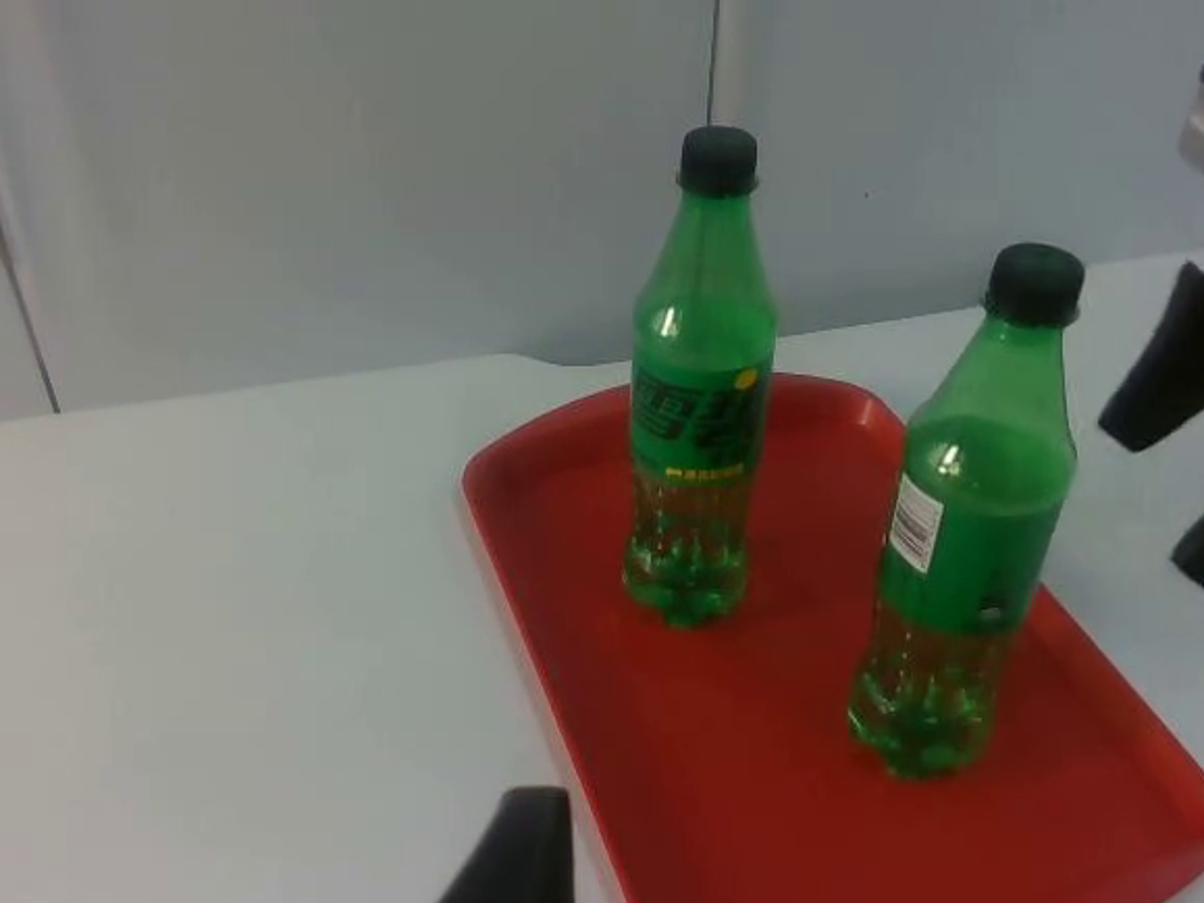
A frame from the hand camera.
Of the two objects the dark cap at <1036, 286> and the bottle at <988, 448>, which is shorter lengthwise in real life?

The dark cap.

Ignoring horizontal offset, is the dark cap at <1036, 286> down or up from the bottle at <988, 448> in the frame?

Up.

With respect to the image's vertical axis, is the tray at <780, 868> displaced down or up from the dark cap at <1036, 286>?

Down.

